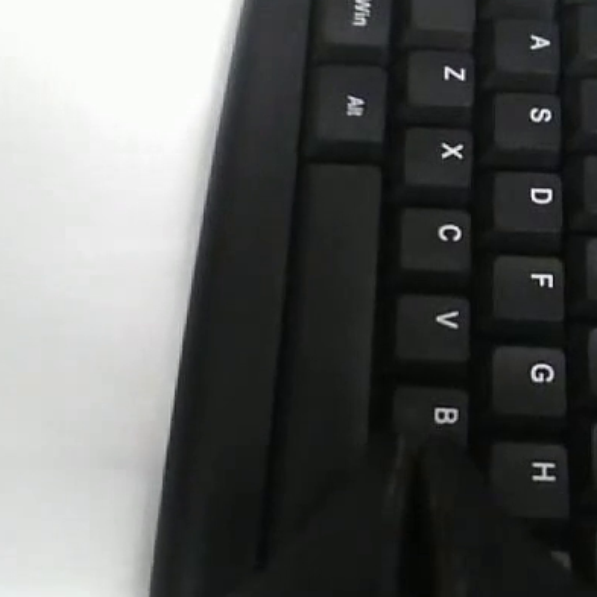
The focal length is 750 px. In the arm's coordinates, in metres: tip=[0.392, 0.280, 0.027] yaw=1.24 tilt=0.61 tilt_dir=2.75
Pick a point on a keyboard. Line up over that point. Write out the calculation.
Keyboard: at (552, 227)
Spot straight below the gripper: (406, 525)
Gap right in the image ≈ 0.030 m
Gap up in the image ≈ 0.060 m
Image right, in the arm's axes = (cos(yaw), sin(yaw)) = (cos(1.24), sin(1.24)) = (0.325, 0.946)
Image up, in the arm's axes = (-sin(yaw), cos(yaw)) = (-0.946, 0.325)
Move = gap right * image right + gap up * image up = 0.030 * (0.325, 0.946) + 0.060 * (-0.946, 0.325) = (-0.047, 0.048) m
Target = tip + move = (0.392, 0.280) + (-0.047, 0.048) = (0.345, 0.328) m
Distance to move = sqrt((-0.047)^2 + 0.048^2) = 0.067 m
Lined up already (within 0.02 m)? 0.067 >= 0.02, so no
